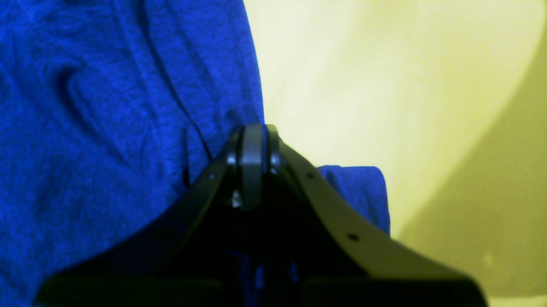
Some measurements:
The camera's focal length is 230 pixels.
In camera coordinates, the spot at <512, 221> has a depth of 14 centimeters.
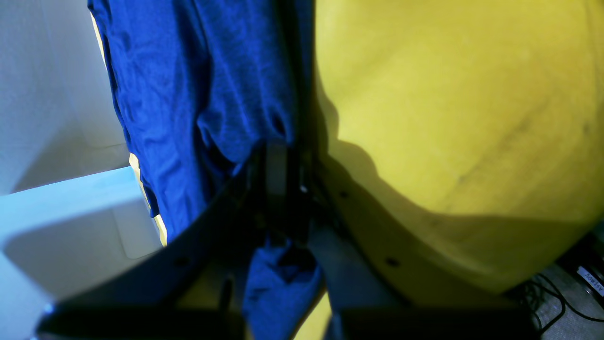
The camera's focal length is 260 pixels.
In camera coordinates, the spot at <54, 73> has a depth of 57 centimeters.
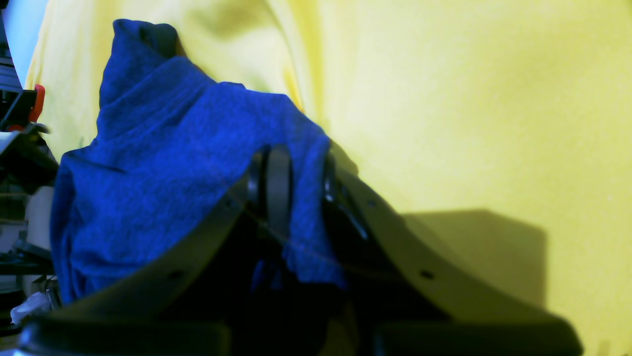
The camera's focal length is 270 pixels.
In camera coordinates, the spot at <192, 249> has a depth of 7 centimeters.
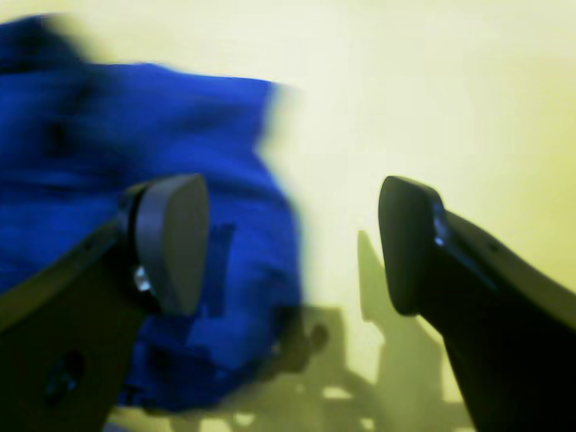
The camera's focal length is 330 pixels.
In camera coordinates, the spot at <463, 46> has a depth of 18 centimeters.
